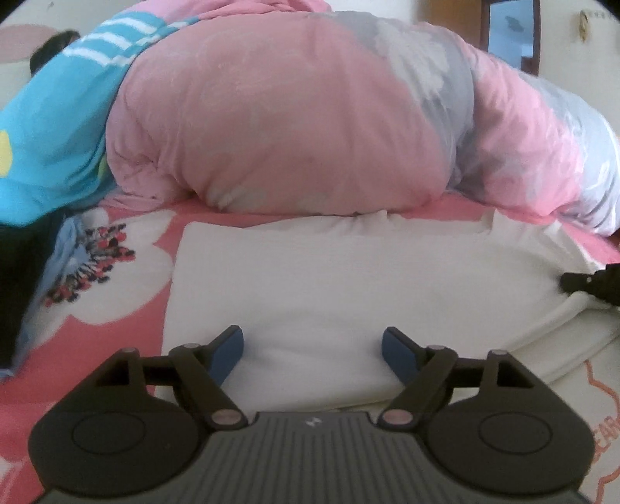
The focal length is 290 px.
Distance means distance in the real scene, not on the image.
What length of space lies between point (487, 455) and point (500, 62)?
476mm

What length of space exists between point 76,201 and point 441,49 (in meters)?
0.467

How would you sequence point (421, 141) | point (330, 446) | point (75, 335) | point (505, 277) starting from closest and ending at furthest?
point (330, 446) → point (75, 335) → point (505, 277) → point (421, 141)

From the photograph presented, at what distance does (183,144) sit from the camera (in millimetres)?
225

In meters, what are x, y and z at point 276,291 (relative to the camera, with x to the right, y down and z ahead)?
(-0.022, 0.017, 0.182)

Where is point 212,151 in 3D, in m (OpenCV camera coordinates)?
(-0.087, -0.100, 0.228)

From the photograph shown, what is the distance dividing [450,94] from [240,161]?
0.845ft

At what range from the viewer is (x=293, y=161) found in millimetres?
242

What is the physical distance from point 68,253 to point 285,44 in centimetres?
28.8

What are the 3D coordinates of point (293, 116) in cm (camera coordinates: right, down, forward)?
(-1.6, -12.7, 22.3)

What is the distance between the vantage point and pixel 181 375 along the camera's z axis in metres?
0.076

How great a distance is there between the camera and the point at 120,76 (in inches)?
6.93

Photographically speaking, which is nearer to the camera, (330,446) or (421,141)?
(330,446)

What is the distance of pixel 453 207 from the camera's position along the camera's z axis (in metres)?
0.345

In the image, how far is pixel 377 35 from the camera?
0.252 m

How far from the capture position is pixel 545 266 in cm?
23.1

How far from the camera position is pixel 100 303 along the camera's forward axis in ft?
0.551

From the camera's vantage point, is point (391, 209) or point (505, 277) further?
point (391, 209)

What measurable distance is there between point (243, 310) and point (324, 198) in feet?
0.488

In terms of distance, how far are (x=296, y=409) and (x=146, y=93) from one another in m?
0.265

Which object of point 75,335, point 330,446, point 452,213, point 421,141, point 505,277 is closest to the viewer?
point 330,446

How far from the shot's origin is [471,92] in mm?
276

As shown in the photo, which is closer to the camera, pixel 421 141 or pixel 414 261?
pixel 414 261
